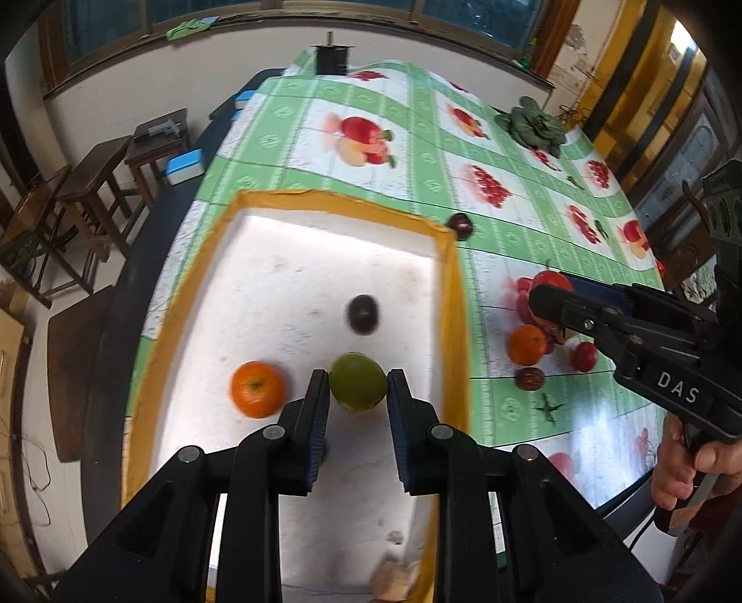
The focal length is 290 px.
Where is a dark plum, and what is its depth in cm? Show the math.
Position in the image: (363, 313)
Edges: (362, 294), (362, 335)
Size in pixels = 335 - 294 = 41 px
Real size ~ 2.9 cm
Distance = focal length * real size / size in pixels = 290 * 2.9 / 41 = 20.5 cm
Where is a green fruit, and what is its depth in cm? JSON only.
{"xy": [358, 381], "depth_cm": 11.4}
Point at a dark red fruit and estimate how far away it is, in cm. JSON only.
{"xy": [531, 378], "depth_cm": 20.2}
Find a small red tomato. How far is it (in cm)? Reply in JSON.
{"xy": [583, 356], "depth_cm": 21.8}
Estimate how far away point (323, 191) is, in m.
0.210
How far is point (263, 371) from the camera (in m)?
0.159
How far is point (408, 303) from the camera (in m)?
0.233
